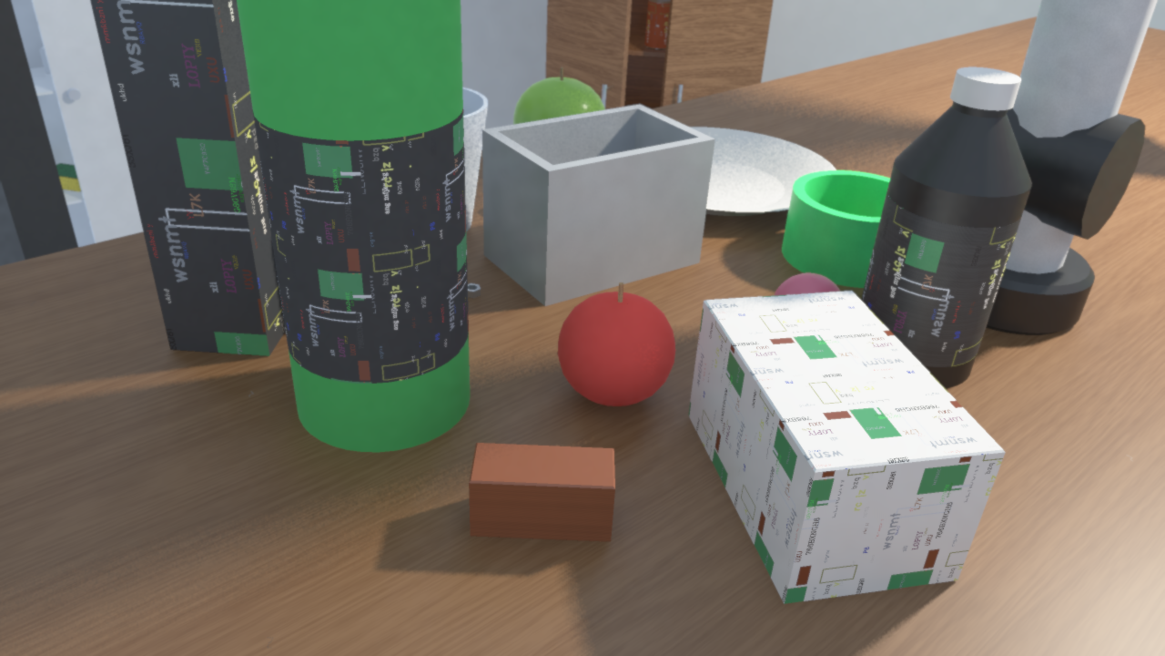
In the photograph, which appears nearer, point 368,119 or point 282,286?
point 368,119

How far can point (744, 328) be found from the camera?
405 millimetres

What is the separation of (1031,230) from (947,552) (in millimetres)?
259

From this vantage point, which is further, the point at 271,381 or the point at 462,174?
the point at 271,381

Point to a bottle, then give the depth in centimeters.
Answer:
[950, 226], 44.6 centimeters

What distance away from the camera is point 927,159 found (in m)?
0.448

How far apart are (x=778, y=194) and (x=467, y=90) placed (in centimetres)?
26.4

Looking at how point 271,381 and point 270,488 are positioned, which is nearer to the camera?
point 270,488

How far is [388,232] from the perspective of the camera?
370mm

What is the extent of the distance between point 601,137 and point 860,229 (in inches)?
7.25

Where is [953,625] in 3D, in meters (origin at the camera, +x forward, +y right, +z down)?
(0.352, 0.147, 0.118)

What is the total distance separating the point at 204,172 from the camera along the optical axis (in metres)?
0.437

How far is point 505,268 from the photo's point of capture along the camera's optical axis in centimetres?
58.8

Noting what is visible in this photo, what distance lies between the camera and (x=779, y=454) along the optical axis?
351mm

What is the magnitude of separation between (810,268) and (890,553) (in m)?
0.285

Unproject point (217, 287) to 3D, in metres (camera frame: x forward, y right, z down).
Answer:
(0.470, -0.194, -0.021)

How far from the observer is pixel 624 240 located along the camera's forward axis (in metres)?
0.567

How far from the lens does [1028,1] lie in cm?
278.3
